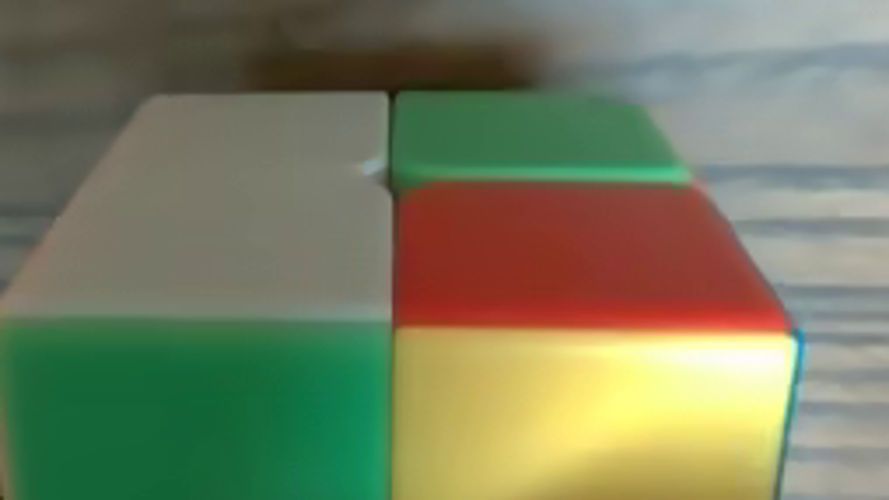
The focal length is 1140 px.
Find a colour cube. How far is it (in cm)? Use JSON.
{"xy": [418, 414], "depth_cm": 6.7}
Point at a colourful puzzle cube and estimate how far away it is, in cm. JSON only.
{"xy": [596, 337], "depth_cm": 6.6}
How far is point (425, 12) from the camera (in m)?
0.136
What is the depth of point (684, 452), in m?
0.067
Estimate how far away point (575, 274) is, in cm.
7.2
